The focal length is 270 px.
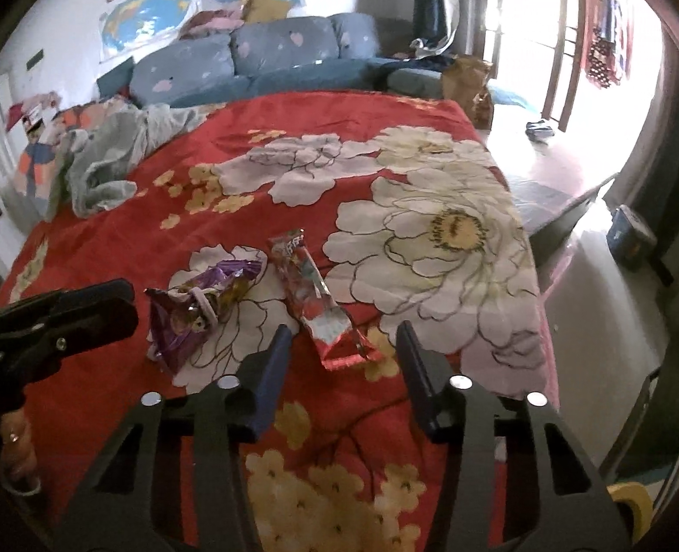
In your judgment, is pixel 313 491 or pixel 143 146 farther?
pixel 143 146

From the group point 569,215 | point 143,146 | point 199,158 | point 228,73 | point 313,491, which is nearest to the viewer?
point 313,491

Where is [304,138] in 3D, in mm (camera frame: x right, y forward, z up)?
(-42, 294, 165)

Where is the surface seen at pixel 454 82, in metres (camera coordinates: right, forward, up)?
(0.355, 0.615, 0.594)

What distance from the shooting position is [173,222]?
206mm

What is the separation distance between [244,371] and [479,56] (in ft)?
9.163

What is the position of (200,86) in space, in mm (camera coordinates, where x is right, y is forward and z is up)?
(-1155, 1581, 1548)

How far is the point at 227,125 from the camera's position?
366mm

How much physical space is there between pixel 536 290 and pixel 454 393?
11.4cm

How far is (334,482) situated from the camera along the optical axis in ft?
0.294

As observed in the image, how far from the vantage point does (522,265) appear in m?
0.152

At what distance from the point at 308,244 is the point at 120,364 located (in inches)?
6.16

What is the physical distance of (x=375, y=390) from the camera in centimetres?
11.9

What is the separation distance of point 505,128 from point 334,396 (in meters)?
1.071

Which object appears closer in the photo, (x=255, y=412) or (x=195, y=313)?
(x=255, y=412)

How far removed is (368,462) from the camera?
95mm

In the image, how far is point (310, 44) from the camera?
1.715 meters

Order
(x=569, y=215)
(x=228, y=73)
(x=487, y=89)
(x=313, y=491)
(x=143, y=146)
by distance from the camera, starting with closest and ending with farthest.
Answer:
1. (x=313, y=491)
2. (x=143, y=146)
3. (x=569, y=215)
4. (x=487, y=89)
5. (x=228, y=73)

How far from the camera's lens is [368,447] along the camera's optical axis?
0.327 ft

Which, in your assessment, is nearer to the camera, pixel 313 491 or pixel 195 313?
pixel 313 491

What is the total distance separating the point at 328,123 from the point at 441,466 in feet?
1.253

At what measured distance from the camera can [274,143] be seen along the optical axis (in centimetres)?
29.3

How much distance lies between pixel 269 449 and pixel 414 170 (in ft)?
0.786
